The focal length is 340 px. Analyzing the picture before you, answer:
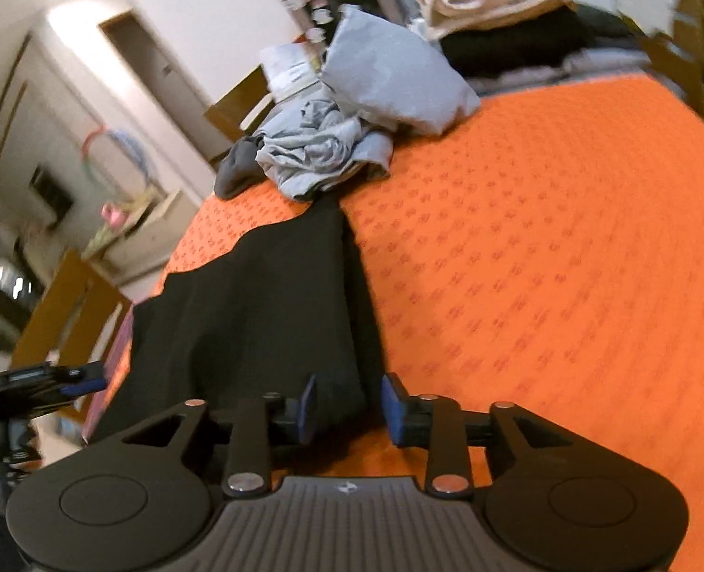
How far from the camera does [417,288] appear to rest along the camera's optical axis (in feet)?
0.856

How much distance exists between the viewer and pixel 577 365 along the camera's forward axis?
169mm

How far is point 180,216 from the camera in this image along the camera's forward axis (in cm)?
266.0

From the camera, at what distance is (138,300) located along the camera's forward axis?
2.624 meters

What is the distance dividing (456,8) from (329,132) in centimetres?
23.8

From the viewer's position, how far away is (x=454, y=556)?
0.038m

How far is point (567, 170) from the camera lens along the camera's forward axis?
26.1 cm

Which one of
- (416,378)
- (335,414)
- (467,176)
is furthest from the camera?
(467,176)

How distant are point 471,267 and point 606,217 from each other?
0.120m

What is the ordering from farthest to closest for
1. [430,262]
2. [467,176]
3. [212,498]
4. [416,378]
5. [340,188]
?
1. [340,188]
2. [467,176]
3. [430,262]
4. [416,378]
5. [212,498]

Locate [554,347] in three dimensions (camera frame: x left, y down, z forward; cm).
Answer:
(-12.2, 3.6, 18.3)

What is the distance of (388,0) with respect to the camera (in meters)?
0.676

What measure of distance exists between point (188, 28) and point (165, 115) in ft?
6.114

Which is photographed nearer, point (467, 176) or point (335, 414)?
point (335, 414)

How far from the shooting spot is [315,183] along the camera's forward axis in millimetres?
359

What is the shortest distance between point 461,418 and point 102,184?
376.7 centimetres

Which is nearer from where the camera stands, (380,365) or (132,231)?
(380,365)

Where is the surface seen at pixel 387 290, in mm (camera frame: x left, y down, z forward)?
(-27, 4, 274)

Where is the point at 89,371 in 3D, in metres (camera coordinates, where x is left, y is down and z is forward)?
(0.268, 0.084, 0.274)

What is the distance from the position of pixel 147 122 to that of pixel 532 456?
10.266 feet

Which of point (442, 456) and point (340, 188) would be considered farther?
point (340, 188)

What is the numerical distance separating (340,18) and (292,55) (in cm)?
18.7

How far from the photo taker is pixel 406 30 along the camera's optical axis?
353 millimetres
